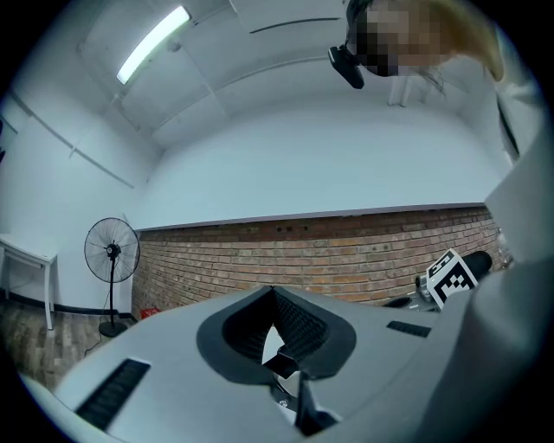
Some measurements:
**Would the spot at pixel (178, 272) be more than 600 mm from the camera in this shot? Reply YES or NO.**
YES.

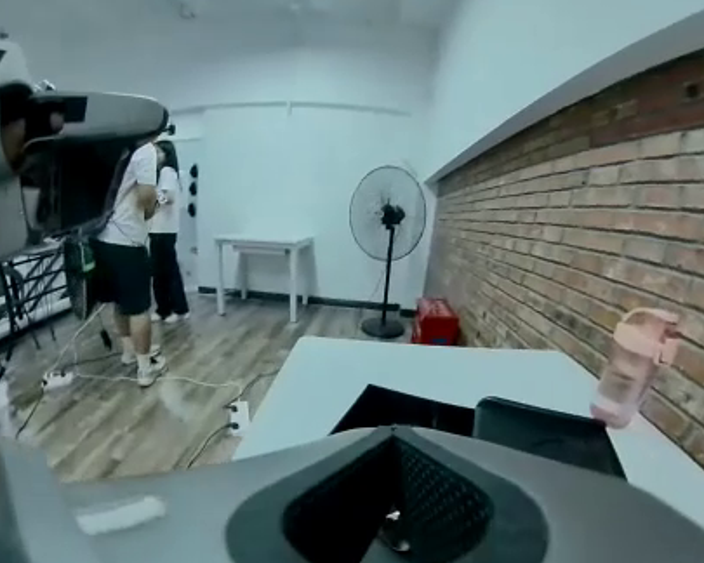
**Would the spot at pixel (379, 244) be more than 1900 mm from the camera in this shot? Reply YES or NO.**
YES.

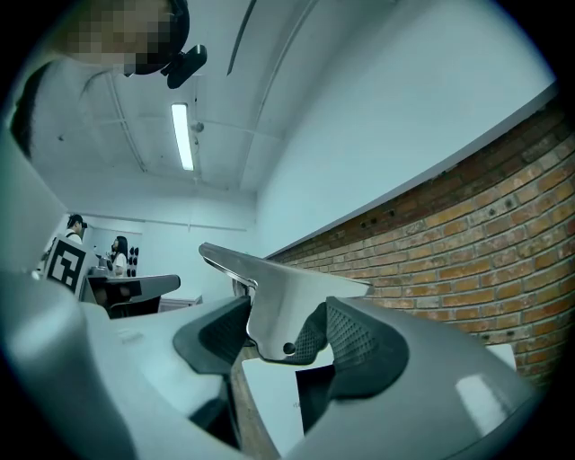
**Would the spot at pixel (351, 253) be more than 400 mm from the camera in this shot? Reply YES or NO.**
YES.

